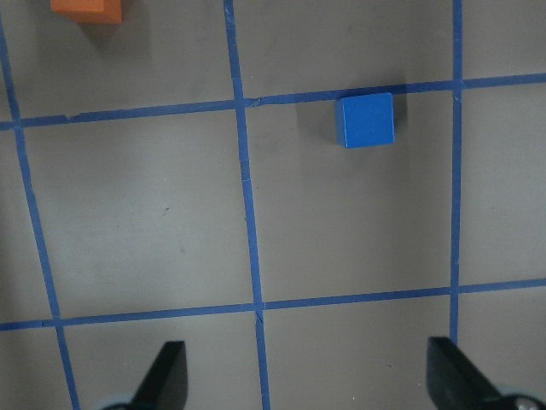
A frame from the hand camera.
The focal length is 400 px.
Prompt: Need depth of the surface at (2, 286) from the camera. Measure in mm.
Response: Looks like 472mm.

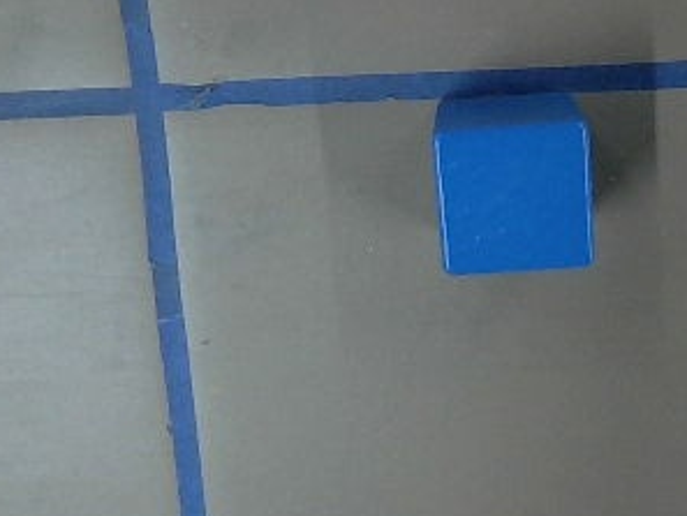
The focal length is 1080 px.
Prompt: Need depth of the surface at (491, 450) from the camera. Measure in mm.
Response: Looks like 422mm.

